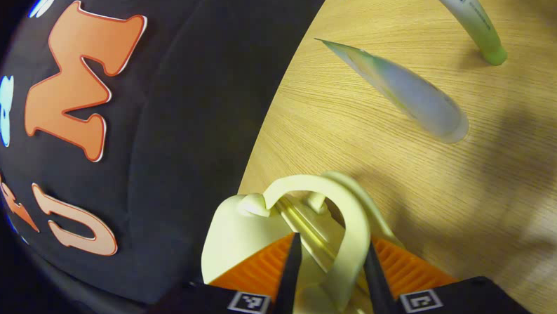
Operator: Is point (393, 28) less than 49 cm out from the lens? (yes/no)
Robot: Yes
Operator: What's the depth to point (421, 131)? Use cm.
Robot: Approx. 19.6 cm
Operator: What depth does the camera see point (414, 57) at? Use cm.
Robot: Approx. 21.5 cm
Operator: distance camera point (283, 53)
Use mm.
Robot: Approx. 565 mm
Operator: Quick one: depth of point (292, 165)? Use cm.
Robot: Approx. 42.5 cm
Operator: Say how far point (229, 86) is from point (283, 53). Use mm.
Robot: Approx. 181 mm
